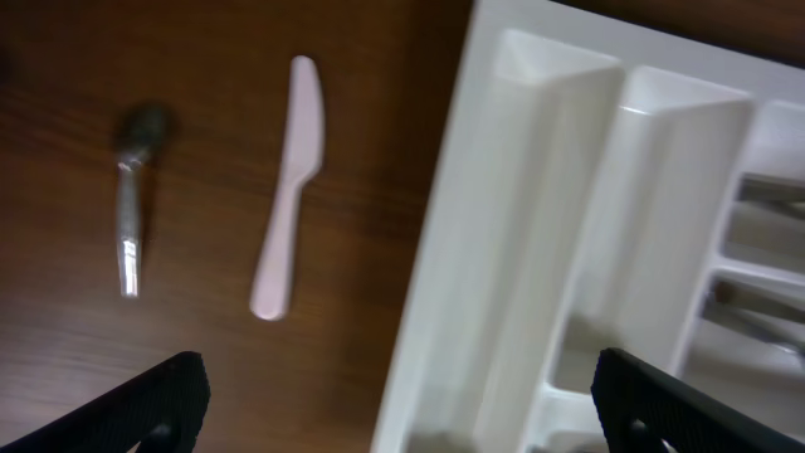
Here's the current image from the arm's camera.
Query: In the horizontal range covered by the small metal spoon located at 130,195 and the pale pink plastic knife located at 288,189, is the small metal spoon located at 130,195 at the right or left end? Answer in JSON.
Result: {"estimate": "left"}
Query: Mirror this picture across its horizontal midline: is the small metal spoon located at 130,195 now left or right of centre? Answer in JSON.
Result: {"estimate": "left"}
